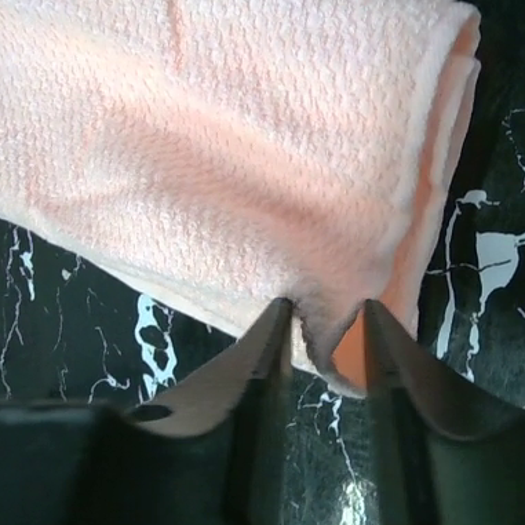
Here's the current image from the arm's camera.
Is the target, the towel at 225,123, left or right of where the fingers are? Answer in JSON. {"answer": "left"}
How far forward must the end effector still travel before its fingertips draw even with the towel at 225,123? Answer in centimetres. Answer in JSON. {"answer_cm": 6}
